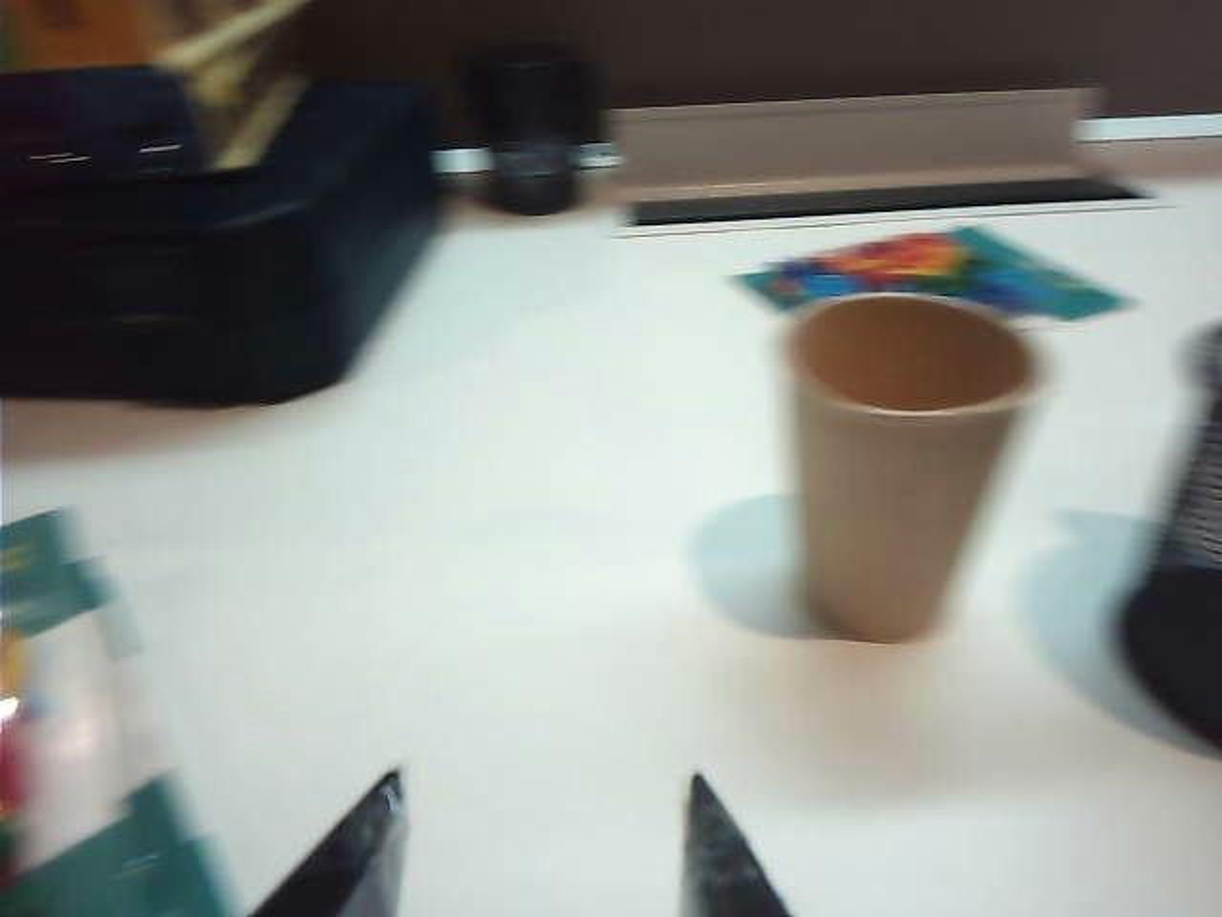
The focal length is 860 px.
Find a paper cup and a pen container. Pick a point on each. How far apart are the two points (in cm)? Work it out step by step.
Paper cup: at (902, 459), depth ≈ 23.0 cm
Pen container: at (1186, 572), depth ≈ 24.4 cm
Offset across the image ≈ 9.0 cm
Depth offset = 24.4 - 23.0 = 1.4 cm
Straight-line distance = √(offset across the image² + depth offset²) = √(9.0² + 1.4²) = 9.1 cm
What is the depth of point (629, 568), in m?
0.312
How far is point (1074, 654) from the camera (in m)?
0.275
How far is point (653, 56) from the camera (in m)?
0.642
